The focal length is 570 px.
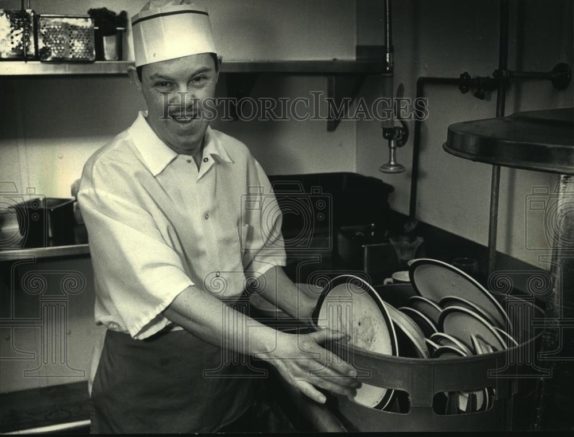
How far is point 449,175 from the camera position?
5.71ft

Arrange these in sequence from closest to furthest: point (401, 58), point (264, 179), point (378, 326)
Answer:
point (378, 326) → point (264, 179) → point (401, 58)

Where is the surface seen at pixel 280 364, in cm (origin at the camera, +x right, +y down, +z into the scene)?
(-1, 24, 94)

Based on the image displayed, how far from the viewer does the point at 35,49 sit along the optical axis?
1.69 metres

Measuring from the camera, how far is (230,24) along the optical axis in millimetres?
2068

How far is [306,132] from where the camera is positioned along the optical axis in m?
2.28

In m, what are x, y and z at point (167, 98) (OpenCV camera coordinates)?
(-0.25, -0.25, 1.20)

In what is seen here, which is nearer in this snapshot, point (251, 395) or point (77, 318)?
point (251, 395)

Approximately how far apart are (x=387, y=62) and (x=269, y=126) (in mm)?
788

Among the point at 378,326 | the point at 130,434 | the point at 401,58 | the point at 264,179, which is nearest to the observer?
the point at 378,326

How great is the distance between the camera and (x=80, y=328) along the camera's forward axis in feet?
7.38

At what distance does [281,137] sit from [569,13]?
119cm

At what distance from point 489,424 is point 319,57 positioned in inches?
63.2

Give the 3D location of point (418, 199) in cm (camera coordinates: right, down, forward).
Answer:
(44, -6, 191)

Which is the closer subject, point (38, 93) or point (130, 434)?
point (130, 434)

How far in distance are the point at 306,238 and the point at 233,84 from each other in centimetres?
62

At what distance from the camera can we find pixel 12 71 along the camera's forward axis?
5.47 ft

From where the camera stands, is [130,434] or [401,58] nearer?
[130,434]

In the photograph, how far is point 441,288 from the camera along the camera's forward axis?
1.09 m

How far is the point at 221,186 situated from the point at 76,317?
1.17 meters

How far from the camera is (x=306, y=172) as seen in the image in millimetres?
2287

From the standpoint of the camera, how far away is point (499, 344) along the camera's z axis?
0.92 meters

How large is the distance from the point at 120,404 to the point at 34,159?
1100mm
